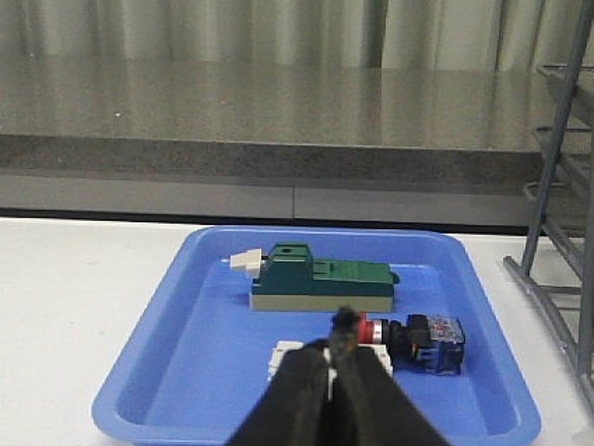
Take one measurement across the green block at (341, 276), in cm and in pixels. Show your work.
Actual size ≈ 11.4 cm
Edges: (256, 276), (397, 276)
Size in the image = 397 - 256 = 141 px
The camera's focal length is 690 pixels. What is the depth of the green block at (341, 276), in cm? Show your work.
Depth = focal length × actual size / size in the image = 690 × 11.4 / 141 = 55.8 cm
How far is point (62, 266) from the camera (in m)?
0.62
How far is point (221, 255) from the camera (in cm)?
63.3
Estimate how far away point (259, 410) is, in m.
0.09
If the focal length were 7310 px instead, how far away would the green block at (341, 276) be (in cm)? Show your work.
Depth = focal length × actual size / size in the image = 7310 × 11.4 / 141 = 591.0 cm
